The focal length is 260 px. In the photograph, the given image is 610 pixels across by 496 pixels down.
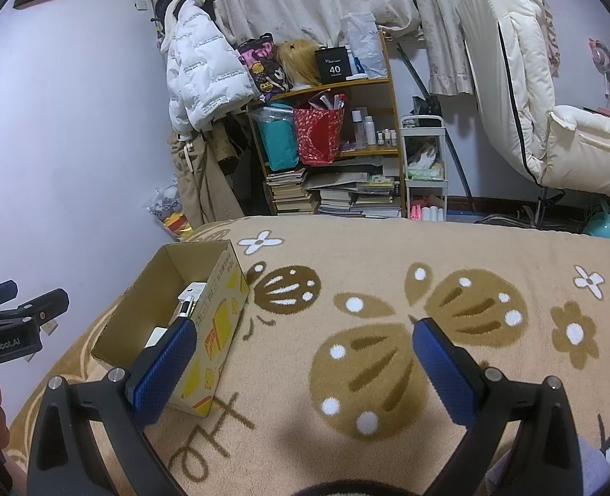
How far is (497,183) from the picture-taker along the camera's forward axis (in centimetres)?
112.7

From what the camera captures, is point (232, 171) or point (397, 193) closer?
point (397, 193)

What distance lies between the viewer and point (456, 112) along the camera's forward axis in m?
1.021

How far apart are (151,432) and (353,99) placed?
140.4 centimetres

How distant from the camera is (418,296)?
1.182 feet

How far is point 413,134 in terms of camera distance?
0.933 metres

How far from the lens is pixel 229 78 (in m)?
0.806

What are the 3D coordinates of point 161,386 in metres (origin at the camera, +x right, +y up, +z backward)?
(-0.050, -0.049, -0.070)

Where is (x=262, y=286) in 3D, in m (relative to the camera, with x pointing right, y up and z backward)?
(-0.075, -0.068, -0.452)

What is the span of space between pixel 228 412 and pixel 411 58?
1475 millimetres

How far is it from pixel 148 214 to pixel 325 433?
56.59 inches

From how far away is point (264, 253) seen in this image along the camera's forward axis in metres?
0.535

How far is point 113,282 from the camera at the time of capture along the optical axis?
3.589 feet

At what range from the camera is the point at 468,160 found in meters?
1.134

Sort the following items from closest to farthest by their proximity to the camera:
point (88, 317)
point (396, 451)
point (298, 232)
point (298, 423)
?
1. point (396, 451)
2. point (298, 423)
3. point (298, 232)
4. point (88, 317)

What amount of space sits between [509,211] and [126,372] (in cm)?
169.2

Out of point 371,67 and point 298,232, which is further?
point 371,67

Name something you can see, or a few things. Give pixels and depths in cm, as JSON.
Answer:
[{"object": "tan butterfly-print blanket", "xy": [388, 301], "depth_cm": 36.8}]
